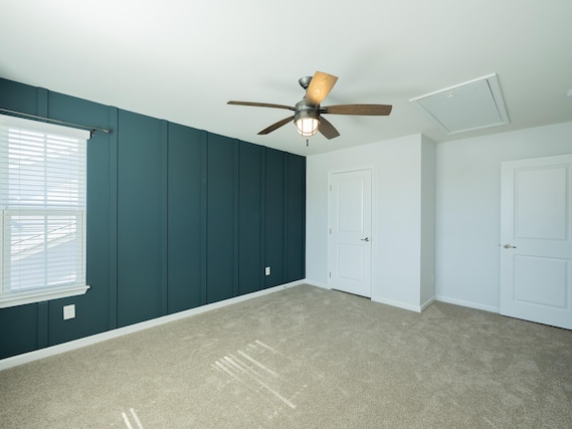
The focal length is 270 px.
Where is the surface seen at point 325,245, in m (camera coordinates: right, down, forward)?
(0.72, 0.57, 4.95)

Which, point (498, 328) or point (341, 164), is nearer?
point (498, 328)

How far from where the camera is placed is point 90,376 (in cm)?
224

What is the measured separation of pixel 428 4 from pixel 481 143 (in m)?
3.07

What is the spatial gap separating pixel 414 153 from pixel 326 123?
201 cm

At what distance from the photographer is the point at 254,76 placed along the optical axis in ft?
7.40

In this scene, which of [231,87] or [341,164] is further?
[341,164]

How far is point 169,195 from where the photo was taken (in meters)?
3.41

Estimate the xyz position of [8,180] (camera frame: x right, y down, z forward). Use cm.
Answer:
(-238, -29, 237)

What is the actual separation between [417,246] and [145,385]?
11.3 ft

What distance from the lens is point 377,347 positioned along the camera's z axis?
2722 millimetres

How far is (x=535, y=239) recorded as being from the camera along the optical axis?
3.35m

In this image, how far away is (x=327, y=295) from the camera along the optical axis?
443 cm

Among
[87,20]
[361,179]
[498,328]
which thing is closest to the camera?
[87,20]

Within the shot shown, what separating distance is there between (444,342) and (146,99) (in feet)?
12.9

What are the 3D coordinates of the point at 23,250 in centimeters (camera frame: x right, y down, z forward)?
(-231, 32, 243)

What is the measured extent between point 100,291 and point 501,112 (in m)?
4.59

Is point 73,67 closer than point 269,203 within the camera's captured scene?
Yes

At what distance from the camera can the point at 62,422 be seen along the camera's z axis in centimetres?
175

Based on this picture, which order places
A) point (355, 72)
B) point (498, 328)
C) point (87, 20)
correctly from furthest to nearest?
point (498, 328) → point (355, 72) → point (87, 20)

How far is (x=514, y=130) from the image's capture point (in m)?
3.51

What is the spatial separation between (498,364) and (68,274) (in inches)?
160

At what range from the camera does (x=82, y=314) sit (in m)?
2.74
